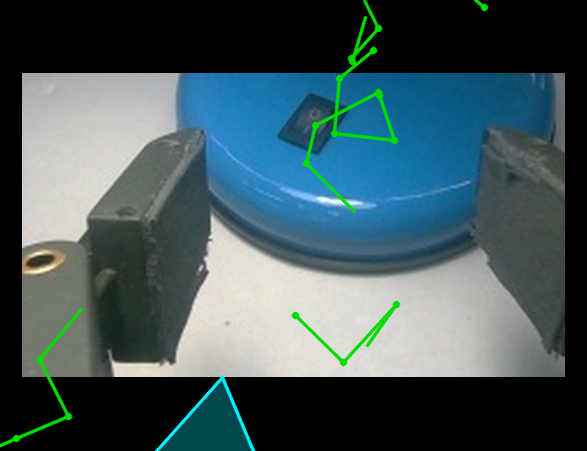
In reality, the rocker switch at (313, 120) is 0.5 inches wide.
